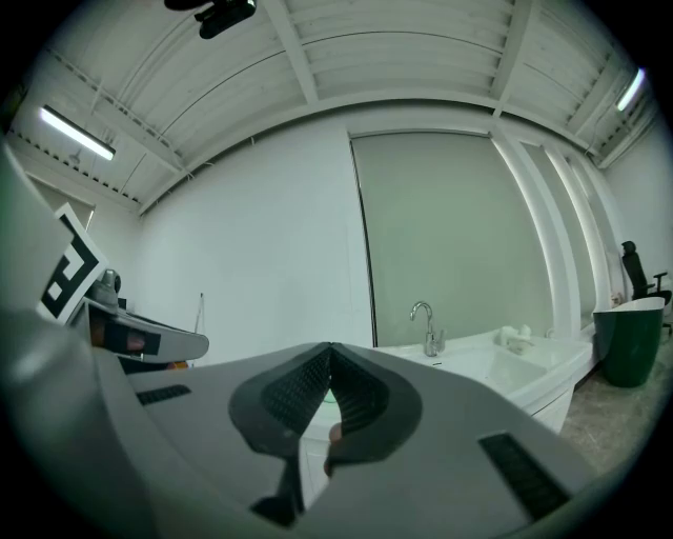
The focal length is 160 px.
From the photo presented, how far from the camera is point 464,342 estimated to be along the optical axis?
2.001 feet

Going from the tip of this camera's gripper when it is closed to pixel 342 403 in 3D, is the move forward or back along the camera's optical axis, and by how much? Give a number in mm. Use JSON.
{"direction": "back", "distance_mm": 24}

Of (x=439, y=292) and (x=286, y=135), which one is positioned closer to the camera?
(x=439, y=292)

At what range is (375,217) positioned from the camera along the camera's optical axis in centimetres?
104.1

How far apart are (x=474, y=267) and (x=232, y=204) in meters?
1.85

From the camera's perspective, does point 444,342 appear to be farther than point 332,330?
No

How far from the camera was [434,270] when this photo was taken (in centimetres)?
89.5

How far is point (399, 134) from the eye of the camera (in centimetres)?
115.3

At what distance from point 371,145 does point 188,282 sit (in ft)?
6.57

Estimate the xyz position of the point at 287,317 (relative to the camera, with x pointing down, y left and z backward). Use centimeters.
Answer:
(28.0, 27.0, -83.9)

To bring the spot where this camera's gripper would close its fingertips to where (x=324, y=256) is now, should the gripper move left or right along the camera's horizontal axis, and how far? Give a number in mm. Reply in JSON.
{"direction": "left", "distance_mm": 59}

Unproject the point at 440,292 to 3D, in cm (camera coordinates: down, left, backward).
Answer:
(15.4, -63.1, -86.4)

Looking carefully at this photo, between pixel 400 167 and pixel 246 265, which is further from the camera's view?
pixel 400 167

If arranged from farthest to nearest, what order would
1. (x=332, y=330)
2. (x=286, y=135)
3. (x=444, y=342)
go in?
1. (x=286, y=135)
2. (x=332, y=330)
3. (x=444, y=342)

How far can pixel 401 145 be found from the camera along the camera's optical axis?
3.679 feet

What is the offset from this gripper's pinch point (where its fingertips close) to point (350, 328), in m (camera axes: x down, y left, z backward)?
(0.255, -0.078, -0.650)

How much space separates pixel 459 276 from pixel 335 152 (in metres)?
1.20

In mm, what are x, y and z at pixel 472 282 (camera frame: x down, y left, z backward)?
(100, -862, -824)

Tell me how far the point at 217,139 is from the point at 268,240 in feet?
4.86

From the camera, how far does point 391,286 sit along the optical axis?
93.5 cm

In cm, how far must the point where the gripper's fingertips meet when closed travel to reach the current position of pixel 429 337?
70.0

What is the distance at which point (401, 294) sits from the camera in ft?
3.00

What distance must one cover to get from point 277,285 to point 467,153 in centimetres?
188.4

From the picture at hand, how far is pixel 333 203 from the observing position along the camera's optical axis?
3.030ft

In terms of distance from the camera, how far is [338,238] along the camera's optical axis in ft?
2.86

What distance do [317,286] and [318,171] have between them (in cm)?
79.2

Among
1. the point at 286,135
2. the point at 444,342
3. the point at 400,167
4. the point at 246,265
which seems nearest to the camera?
the point at 444,342
